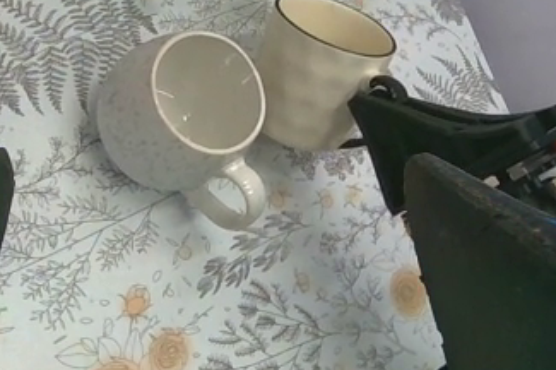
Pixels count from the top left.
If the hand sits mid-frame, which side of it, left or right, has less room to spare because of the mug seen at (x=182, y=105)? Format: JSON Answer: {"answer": "left"}
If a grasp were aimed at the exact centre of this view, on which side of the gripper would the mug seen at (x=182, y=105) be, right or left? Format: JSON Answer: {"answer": "left"}
